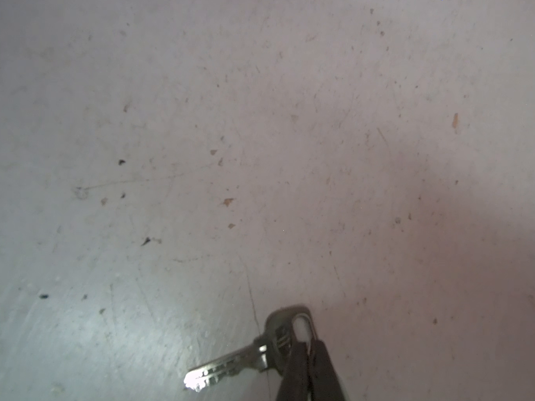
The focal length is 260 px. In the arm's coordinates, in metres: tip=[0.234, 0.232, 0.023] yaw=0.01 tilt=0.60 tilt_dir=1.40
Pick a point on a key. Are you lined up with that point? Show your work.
Key: pixel (263, 355)
Where the gripper would land if lowered straight down: (297, 340)
Gap right in the image ≈ -0.014 m
Gap up in the image ≈ -0.005 m
Image right, in the arm's axes = (cos(yaw), sin(yaw)) = (cos(0.01), sin(0.01)) = (1.000, 0.010)
Image up, in the arm's axes = (-sin(yaw), cos(yaw)) = (-0.010, 1.000)
Move = gap right × image right + gap up × image up = -0.014 × (1.000, 0.010) + (-0.005) × (-0.010, 1.000) = (-0.014, -0.005) m
New position = tip + move = (0.234, 0.232) + (-0.014, -0.005) = (0.220, 0.227) m
Length of the move = √((-0.014)² + (-0.005)²) = 0.015 m
Lined up (within 0.02 m)? 0.015 < 0.02, so yes
